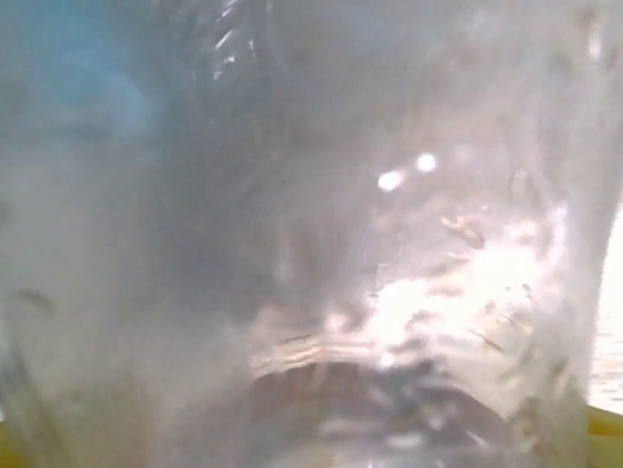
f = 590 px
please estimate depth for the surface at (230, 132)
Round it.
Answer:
The camera is 14 cm from the surface at (230, 132).
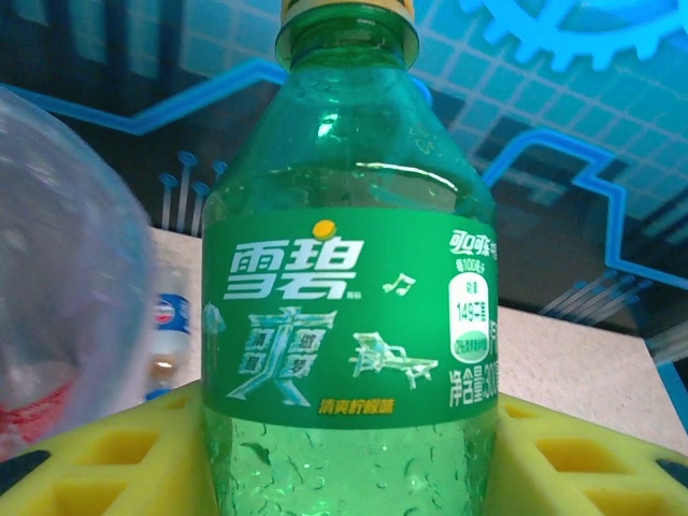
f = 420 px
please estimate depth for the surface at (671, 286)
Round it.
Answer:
The camera is 65 cm from the surface at (671, 286).
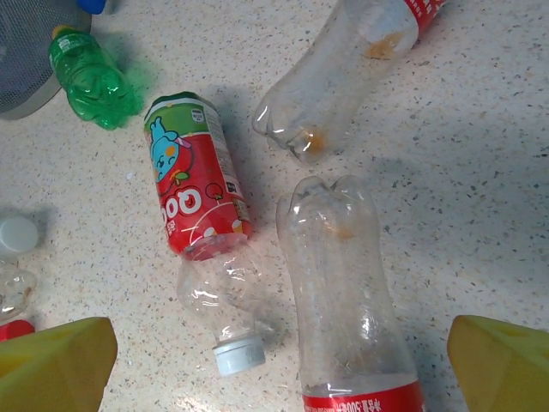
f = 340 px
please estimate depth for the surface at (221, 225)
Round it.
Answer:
The camera is 22 cm from the surface at (221, 225).
